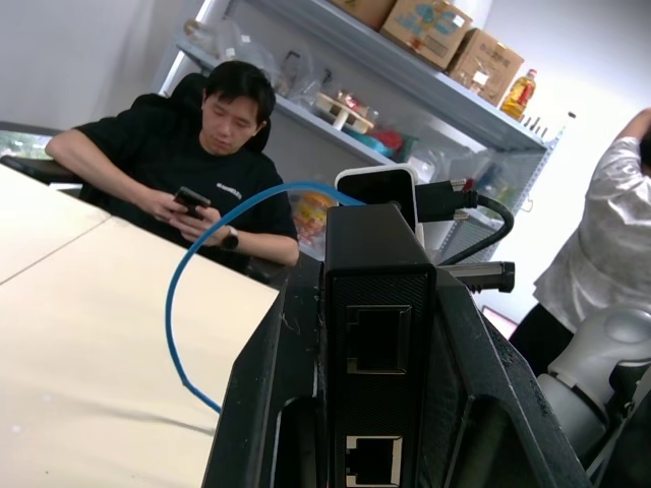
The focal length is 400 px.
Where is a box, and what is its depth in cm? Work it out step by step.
Pixel: (486, 67)
Endpoints: (459, 49), (511, 82)
Size in pixels = √((511 - 459)² + (82 - 49)²) = 62 px
Physical size ≈ 24.7 cm
Depth = focal length × physical size / size in pixels = 400 × 24.7 / 62 = 159.4 cm
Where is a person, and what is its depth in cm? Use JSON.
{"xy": [204, 154], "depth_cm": 111.8}
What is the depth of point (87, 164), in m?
0.94
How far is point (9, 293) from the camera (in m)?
0.37
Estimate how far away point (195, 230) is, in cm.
94.9
